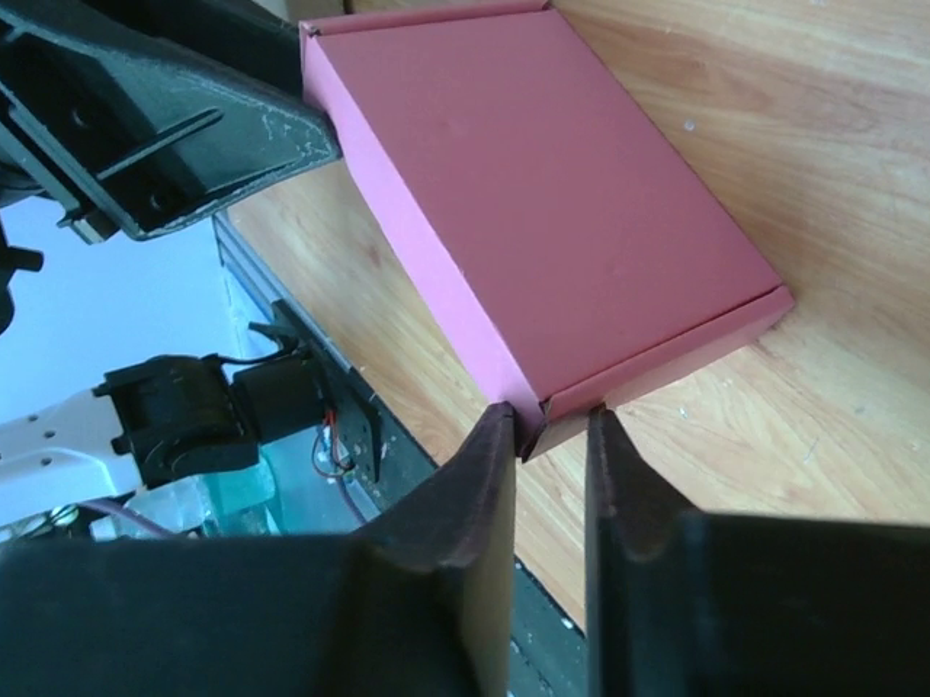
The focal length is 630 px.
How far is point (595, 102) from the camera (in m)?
0.181
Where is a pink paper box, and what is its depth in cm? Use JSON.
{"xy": [593, 276], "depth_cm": 15.0}
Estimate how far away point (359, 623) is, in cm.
3.7
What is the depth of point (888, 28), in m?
0.129
